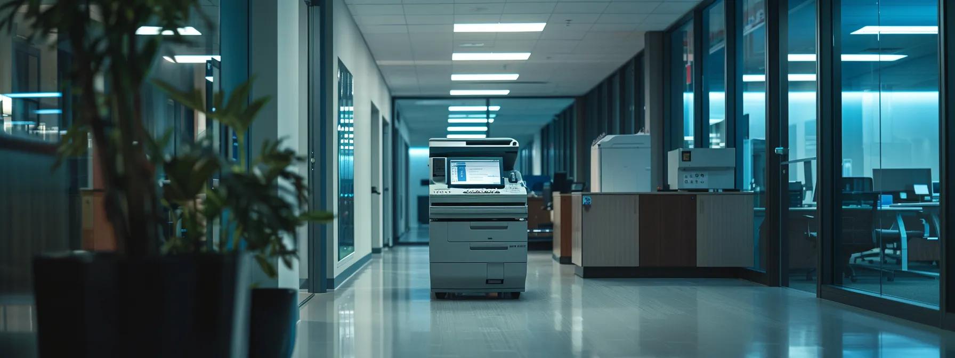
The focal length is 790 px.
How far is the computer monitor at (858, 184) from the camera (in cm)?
572.7
